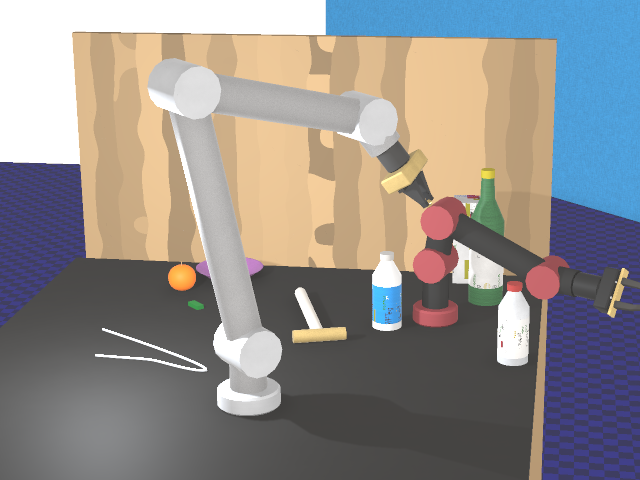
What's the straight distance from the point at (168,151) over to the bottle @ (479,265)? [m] 0.86m
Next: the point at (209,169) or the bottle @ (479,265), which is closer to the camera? the point at (209,169)
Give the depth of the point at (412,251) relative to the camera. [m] 3.52m
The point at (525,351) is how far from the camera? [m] 2.85m
